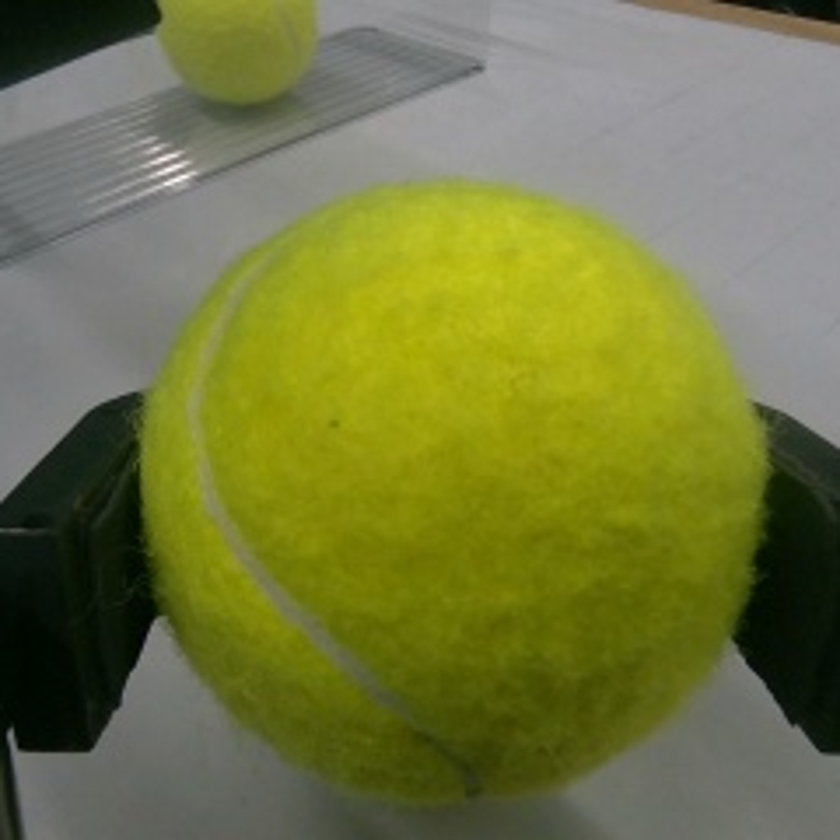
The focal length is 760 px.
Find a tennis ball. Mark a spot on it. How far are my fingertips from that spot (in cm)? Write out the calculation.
Where the fingertips would meet: pixel (426, 463), depth ≈ 11.2 cm
Tennis ball: pixel (236, 43), depth ≈ 28.4 cm
Ahead = object depth - fingertip depth = 28.4 - 11.2 = 17.2 cm
Right of the fingertips ≈ -5.7 cm
Down from the fingertips ≈ -14.7 cm
Distance = sqrt(ahead^2 + right^2 + down^2) = sqrt(17.2^2 + (-5.7)^2 + (-14.7)^2) = 23.3 cm
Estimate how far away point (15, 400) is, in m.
0.197
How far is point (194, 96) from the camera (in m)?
0.304
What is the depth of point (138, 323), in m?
0.219
